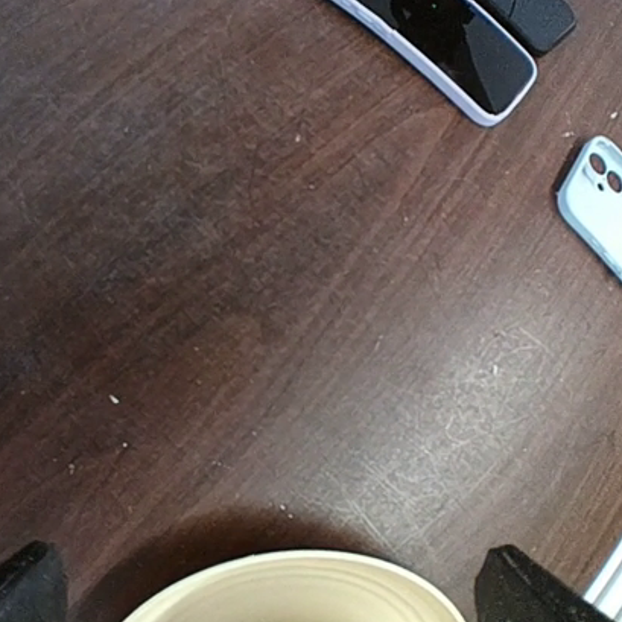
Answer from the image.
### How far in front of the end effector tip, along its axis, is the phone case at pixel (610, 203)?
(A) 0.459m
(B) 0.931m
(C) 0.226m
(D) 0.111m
C

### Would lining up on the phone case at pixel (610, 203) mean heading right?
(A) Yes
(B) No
A

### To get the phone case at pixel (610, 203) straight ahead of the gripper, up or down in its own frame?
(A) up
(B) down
A

